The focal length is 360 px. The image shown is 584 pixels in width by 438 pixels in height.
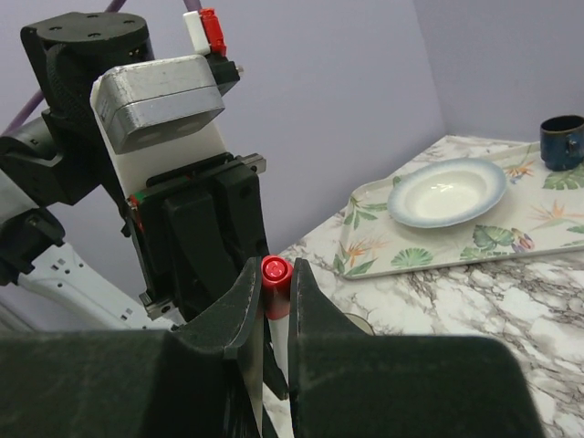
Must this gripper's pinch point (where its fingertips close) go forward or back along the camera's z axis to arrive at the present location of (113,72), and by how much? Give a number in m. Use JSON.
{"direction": "back", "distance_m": 0.026}

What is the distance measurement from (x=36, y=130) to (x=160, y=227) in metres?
0.14

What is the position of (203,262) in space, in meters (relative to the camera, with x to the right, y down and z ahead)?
(-0.045, 0.020, 0.176)

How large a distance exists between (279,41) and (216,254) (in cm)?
64.5

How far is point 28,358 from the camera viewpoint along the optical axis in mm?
33

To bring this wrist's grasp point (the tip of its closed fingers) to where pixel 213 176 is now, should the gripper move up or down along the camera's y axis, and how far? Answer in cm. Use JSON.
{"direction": "up", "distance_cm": 4.1}

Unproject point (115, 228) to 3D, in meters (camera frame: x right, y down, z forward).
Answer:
(-0.347, 0.015, 0.691)

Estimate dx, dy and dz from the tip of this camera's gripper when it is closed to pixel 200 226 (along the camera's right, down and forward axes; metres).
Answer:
(-0.039, -0.017, 0.022)

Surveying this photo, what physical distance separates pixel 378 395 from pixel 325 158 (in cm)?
82.4

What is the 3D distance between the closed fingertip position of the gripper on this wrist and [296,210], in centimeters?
70.0

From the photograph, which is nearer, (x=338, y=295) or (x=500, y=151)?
(x=338, y=295)

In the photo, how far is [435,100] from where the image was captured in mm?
924

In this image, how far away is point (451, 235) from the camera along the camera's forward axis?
0.59 meters

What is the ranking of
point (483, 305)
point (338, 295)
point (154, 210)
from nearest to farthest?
point (154, 210), point (483, 305), point (338, 295)

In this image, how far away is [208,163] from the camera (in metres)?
0.18

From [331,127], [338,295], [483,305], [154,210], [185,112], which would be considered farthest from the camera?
[331,127]

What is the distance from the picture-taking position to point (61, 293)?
0.44 metres

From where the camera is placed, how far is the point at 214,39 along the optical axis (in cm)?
14.1

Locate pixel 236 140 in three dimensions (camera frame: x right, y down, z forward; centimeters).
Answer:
(-11.8, -16.6, 73.4)

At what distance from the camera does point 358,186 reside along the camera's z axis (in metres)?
0.90

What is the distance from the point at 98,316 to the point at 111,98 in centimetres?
41.0

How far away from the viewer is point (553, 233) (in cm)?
50.8

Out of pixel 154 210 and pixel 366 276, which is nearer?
pixel 154 210

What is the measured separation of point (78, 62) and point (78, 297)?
35.4cm

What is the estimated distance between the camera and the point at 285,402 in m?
0.49

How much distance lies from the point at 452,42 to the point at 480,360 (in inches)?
35.56
